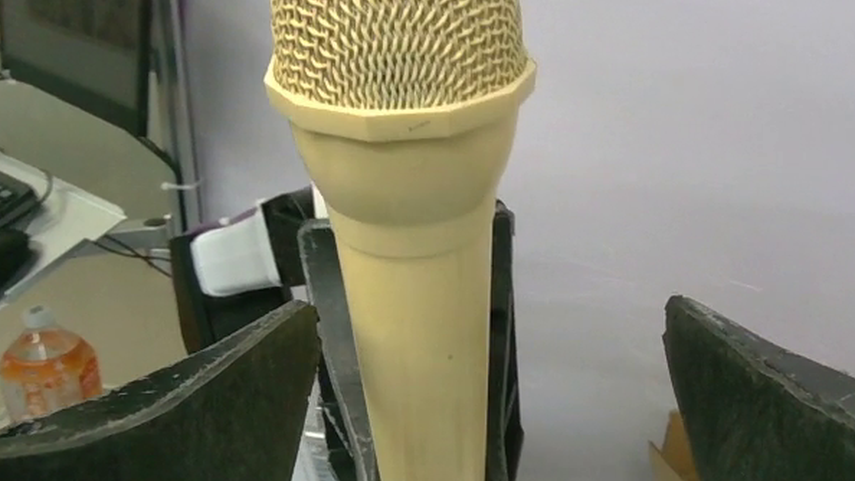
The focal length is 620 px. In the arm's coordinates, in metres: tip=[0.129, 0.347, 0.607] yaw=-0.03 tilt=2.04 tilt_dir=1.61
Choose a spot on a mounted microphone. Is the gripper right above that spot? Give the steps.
Mounted microphone: at (400, 74)
Where the gripper would land: (469, 447)
Gap right in the image ≈ -0.022 m
Gap up in the image ≈ -0.033 m (measured in the arm's xy plane; from this camera angle, the point appears above the landing spot)
Image right, in the arm's axes = (cos(yaw), sin(yaw)) = (cos(-0.03), sin(-0.03)) = (1.000, -0.030)
Image up, in the arm's axes = (-sin(yaw), cos(yaw)) = (0.030, 1.000)
Move = gap right × image right + gap up × image up = -0.022 × (1.000, -0.030) + (-0.033) × (0.030, 1.000) = (-0.023, -0.032) m
New position = tip + move = (0.129, 0.347) + (-0.023, -0.032) = (0.106, 0.315) m
Distance to move = √((-0.023)² + (-0.032)²) = 0.039 m
Lined up (within 0.02 m)? 0.039 ≥ 0.02, so no
